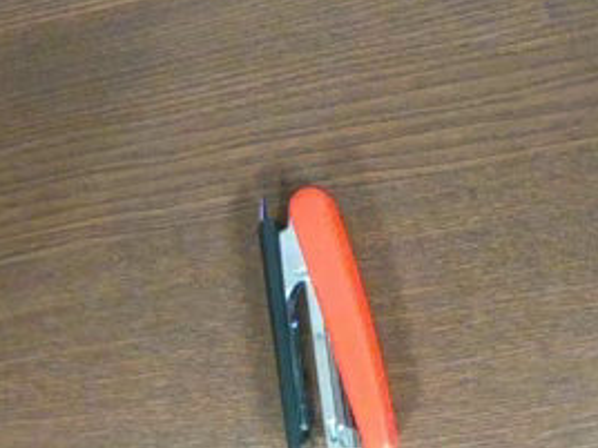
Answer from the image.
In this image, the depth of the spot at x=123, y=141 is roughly 13 inches.
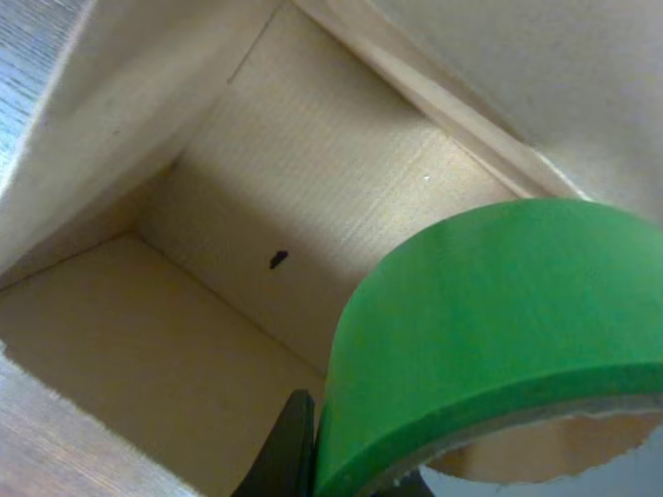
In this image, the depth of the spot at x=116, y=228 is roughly 8 inches.
